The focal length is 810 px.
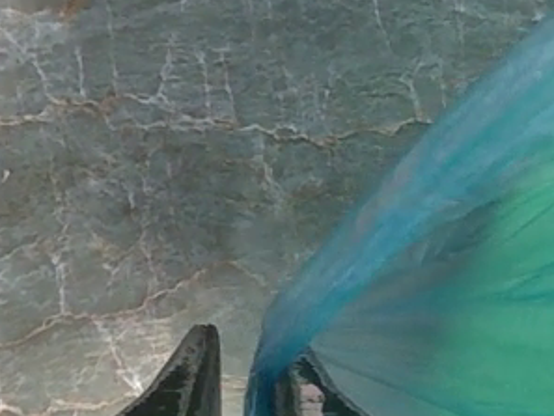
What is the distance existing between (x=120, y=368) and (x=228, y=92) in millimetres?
58

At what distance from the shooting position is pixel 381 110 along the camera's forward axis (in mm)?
161

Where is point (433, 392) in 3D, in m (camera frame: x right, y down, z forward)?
(0.035, 0.042, 0.182)

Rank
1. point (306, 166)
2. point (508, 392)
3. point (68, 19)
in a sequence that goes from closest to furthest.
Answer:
1. point (68, 19)
2. point (306, 166)
3. point (508, 392)

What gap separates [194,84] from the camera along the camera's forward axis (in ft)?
0.48

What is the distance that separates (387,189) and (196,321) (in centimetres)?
4.7

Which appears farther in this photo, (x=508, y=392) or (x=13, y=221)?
(x=508, y=392)

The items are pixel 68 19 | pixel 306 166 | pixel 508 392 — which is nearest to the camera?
pixel 68 19

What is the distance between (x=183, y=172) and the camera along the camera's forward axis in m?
0.15

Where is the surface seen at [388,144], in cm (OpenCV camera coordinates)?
(2.2, -1.3, 16.3)

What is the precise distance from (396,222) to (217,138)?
43 millimetres

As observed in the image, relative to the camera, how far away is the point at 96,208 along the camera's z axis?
148 millimetres

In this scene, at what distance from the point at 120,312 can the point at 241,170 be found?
0.119ft

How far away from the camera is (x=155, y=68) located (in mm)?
144

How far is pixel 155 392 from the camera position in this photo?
0.11 metres

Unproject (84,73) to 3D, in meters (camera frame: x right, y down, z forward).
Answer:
(-0.033, -0.023, 0.140)

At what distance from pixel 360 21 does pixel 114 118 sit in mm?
49

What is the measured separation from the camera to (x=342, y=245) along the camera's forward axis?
0.17m

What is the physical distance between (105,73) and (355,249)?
0.204 ft

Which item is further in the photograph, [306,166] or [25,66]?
[306,166]

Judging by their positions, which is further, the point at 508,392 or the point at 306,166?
the point at 508,392

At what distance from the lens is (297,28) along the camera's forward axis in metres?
0.15

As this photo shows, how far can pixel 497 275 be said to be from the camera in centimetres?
17.8
